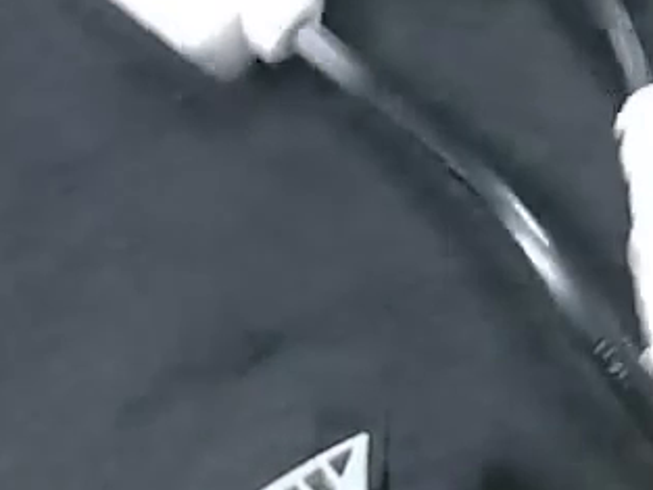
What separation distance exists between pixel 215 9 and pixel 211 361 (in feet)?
0.179

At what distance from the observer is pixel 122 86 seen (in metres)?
0.173

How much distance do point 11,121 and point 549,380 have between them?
10.6 centimetres

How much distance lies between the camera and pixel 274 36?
15.1cm

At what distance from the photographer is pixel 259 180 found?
159 millimetres

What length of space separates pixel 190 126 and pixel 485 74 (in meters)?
0.051

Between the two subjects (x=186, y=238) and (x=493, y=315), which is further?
(x=186, y=238)

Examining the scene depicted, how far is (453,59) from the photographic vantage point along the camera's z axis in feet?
0.495

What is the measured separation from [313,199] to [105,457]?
5.3 cm

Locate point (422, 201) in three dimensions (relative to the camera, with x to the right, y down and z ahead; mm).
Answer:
(15, -7, 148)

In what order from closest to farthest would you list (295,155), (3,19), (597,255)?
1. (597,255)
2. (295,155)
3. (3,19)

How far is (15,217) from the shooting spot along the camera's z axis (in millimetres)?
172

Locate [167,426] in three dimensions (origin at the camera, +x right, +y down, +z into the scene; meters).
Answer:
(-0.025, 0.029, 0.153)

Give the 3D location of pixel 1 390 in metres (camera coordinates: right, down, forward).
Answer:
(-0.054, 0.025, 0.165)

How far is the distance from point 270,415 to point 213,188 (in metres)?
0.040

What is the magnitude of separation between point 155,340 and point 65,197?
0.032m

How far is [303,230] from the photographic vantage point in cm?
15.4

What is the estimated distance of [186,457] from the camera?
0.493 feet

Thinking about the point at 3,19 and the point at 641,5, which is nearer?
the point at 641,5

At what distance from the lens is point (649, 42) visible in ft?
0.459

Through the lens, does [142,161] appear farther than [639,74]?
Yes

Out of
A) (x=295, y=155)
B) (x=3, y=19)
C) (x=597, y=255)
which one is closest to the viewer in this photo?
(x=597, y=255)

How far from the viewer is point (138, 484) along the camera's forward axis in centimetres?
15.2
